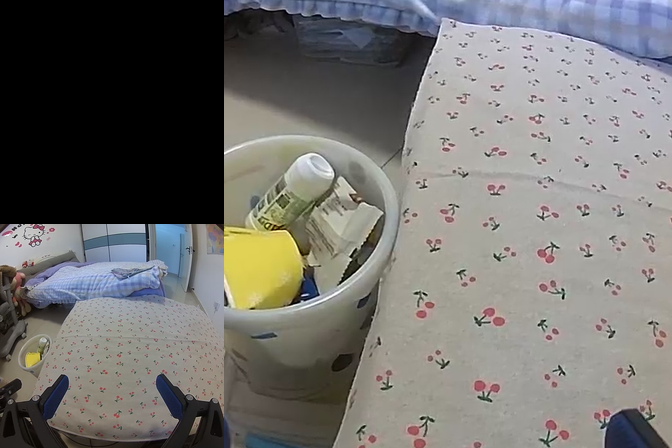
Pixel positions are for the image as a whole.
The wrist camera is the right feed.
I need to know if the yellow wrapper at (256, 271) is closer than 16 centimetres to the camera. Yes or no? No
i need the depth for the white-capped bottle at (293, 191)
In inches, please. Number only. 14.3
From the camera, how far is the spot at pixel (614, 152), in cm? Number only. 38.4
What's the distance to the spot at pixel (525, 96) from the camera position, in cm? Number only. 42.8
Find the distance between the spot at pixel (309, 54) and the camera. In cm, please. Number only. 107.4
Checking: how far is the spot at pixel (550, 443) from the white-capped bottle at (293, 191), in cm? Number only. 27.8
